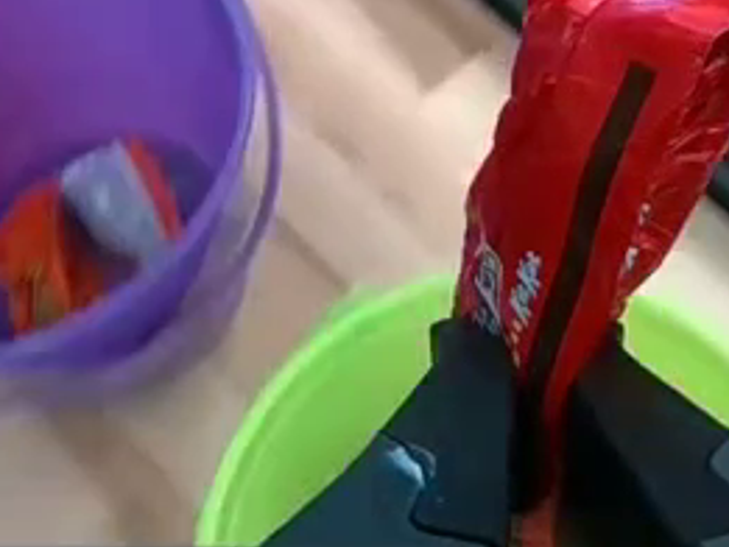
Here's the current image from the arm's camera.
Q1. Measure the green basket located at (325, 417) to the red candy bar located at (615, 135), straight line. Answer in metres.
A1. It comes to 0.171 metres.

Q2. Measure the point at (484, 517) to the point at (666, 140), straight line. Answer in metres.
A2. It comes to 0.038 metres.

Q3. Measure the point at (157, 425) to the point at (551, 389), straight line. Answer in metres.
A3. It comes to 0.261 metres.

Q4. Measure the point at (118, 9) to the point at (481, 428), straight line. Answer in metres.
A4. It comes to 0.264 metres.

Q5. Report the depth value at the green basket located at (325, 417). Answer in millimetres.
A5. It's roughly 241 millimetres from the lens.

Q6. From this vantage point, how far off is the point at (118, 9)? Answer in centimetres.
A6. It's about 30.3 centimetres away.

